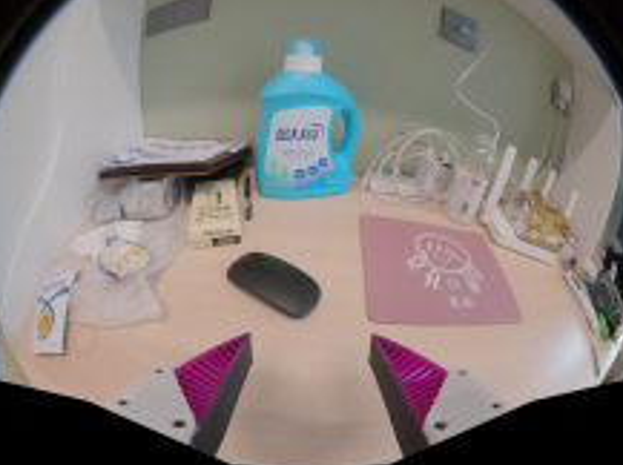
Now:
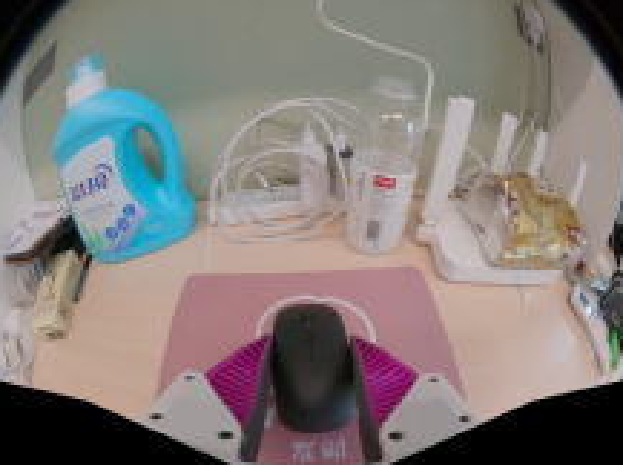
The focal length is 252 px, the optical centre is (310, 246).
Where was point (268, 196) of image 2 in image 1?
[402, 180]
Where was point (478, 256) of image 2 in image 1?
[512, 233]
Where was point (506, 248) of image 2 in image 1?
[527, 230]
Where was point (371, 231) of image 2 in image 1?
[463, 208]
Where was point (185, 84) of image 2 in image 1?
[357, 92]
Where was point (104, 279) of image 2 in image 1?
[278, 208]
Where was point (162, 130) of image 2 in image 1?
[356, 119]
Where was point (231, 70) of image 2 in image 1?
[389, 94]
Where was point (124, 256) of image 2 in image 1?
[299, 195]
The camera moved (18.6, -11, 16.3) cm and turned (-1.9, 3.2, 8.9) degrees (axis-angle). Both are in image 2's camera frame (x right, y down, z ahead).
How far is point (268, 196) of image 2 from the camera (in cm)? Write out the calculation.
Same point in image 1: (402, 180)
Lens distortion: too large to triangulate
Estimated depth ≈ 31.9 cm
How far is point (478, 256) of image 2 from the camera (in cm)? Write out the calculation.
Same point in image 1: (512, 233)
Lens distortion: too large to triangulate
Estimated depth ≈ 23.3 cm
